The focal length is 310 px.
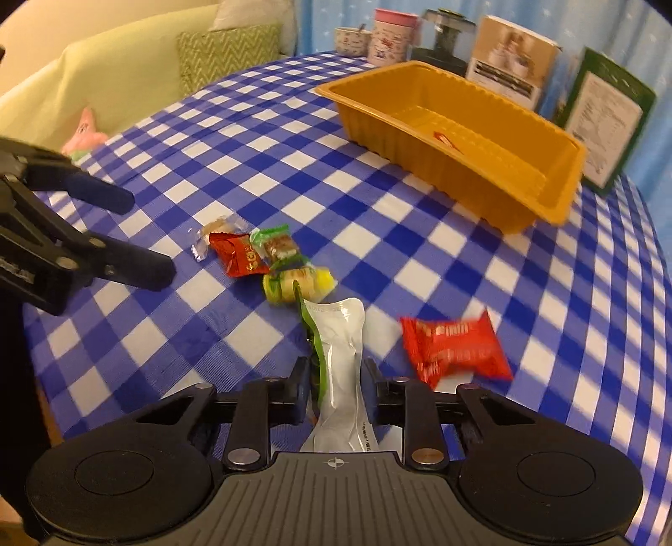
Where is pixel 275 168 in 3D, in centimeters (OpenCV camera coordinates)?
(-5.8, -11.9, 28.7)

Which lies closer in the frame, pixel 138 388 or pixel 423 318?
pixel 138 388

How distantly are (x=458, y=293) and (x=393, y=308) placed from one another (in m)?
0.054

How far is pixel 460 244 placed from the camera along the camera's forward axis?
0.245 meters

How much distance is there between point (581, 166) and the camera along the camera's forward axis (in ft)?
0.774

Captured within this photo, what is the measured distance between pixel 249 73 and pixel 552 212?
1.751 ft

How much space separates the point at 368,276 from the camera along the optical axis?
0.723ft

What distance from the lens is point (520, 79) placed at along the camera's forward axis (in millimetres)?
356

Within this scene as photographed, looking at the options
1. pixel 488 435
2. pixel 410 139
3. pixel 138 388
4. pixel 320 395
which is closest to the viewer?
pixel 488 435

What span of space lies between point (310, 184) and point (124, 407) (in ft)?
0.768

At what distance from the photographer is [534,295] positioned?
0.727ft

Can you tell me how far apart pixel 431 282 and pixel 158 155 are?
323 millimetres

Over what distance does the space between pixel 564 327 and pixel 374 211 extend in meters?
0.189

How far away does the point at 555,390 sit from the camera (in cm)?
17.5

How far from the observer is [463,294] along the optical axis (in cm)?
21.8

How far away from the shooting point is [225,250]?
0.205 metres

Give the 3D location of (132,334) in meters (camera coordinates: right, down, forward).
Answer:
(-0.137, 0.030, 0.180)

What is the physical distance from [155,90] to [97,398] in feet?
4.311

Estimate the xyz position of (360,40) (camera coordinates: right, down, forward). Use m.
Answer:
(0.055, -0.554, 0.533)

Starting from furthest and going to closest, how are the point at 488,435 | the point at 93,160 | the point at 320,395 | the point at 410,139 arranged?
the point at 93,160
the point at 410,139
the point at 320,395
the point at 488,435

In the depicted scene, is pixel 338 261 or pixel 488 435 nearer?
pixel 488 435

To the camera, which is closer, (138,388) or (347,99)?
(138,388)

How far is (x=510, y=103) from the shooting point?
0.300m
